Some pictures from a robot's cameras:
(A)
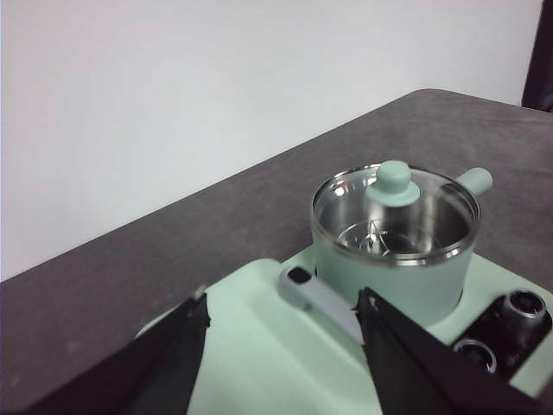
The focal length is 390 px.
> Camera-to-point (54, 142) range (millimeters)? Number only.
554
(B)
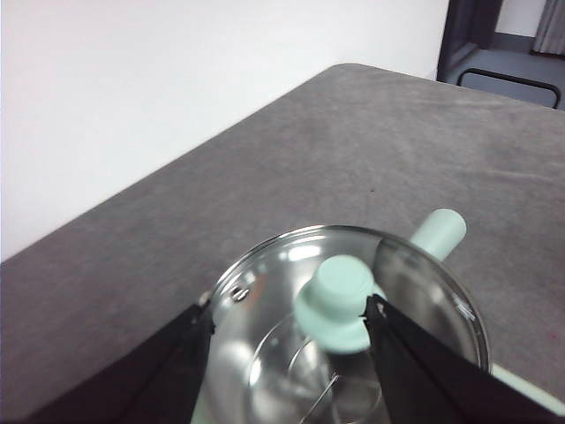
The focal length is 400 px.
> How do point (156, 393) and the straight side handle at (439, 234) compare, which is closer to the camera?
point (156, 393)
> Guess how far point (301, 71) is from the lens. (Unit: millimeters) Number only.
785
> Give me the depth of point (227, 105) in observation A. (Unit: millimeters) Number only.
701
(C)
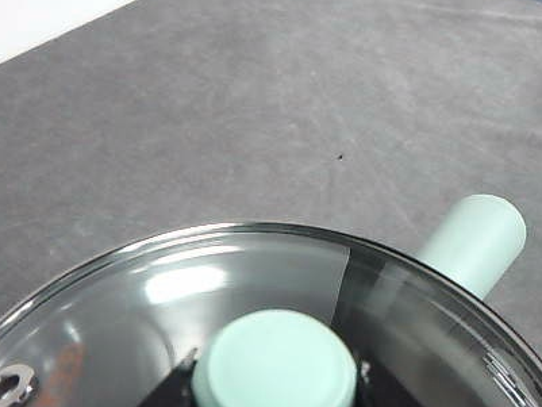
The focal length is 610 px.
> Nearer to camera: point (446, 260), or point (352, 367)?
point (352, 367)
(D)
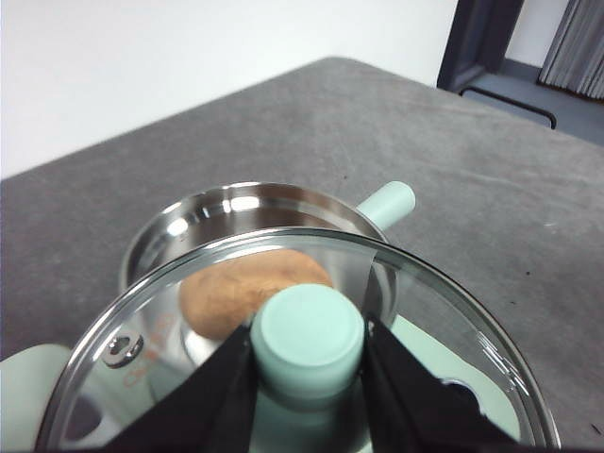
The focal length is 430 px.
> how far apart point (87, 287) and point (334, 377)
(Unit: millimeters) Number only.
365
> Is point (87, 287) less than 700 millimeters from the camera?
yes
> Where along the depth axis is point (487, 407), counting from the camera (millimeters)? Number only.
254
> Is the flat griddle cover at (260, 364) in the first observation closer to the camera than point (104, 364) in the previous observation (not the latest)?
no
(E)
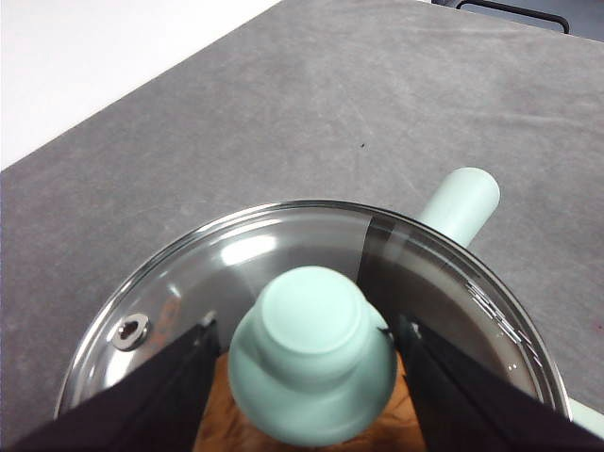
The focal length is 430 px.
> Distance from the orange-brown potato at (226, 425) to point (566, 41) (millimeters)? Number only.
667
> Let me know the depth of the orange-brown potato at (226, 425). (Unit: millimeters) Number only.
132
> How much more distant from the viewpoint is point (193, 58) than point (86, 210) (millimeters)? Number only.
178
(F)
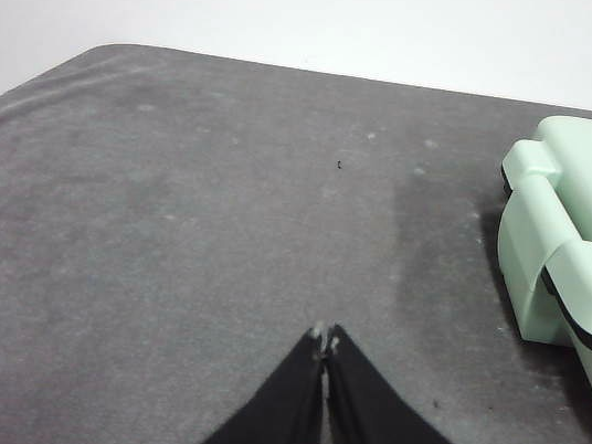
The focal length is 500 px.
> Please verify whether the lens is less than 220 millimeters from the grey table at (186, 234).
no
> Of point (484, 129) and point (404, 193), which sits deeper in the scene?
point (484, 129)
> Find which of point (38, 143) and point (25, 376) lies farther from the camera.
point (38, 143)
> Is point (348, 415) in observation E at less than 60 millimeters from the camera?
no
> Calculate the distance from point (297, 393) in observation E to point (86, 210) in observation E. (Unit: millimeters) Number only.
346
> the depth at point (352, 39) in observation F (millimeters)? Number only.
666
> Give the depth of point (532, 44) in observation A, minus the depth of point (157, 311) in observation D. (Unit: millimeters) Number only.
1149
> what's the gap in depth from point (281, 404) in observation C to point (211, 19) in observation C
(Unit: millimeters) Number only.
494
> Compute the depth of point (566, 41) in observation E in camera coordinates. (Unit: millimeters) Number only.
585
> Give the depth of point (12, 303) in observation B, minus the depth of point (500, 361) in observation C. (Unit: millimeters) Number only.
252
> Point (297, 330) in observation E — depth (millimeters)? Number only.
106
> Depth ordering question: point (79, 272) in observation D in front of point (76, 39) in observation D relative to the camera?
yes
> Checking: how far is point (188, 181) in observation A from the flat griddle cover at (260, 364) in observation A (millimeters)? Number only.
452
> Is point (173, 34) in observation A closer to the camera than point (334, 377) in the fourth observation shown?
no
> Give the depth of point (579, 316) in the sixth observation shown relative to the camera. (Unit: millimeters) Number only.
214
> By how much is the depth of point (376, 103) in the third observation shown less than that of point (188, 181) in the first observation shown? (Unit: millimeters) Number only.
203
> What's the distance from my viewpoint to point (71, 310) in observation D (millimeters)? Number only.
377
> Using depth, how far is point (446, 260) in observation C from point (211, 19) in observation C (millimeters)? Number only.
438
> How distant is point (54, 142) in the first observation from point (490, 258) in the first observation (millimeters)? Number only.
614
